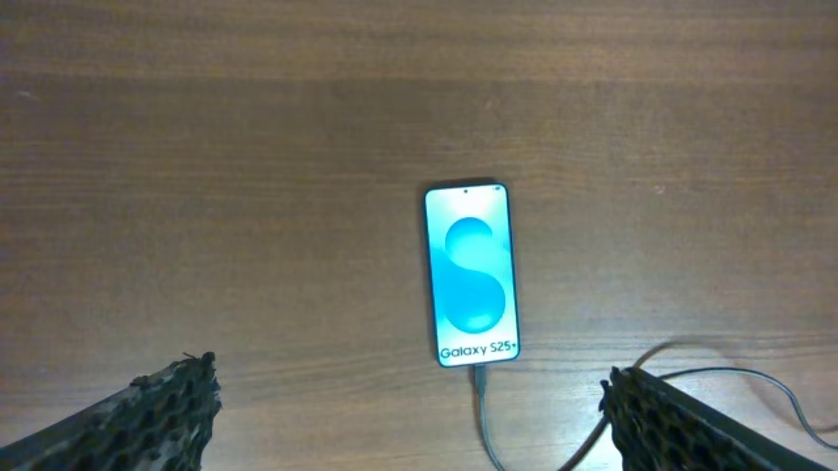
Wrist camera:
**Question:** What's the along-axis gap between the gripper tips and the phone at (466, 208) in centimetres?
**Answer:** I'd say 27.5 cm.

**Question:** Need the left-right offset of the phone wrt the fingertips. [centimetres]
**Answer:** Roughly 4.1 cm to the right.

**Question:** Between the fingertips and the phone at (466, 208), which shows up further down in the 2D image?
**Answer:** The fingertips are further down in the 2D image.

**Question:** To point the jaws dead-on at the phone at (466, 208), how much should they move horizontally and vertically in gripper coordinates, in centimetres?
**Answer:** The gripper should go 4.1 cm to the right and 7.0 cm down.

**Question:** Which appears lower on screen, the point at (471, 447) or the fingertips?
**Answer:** In the picture, the point at (471, 447) appears lower than the fingertips.

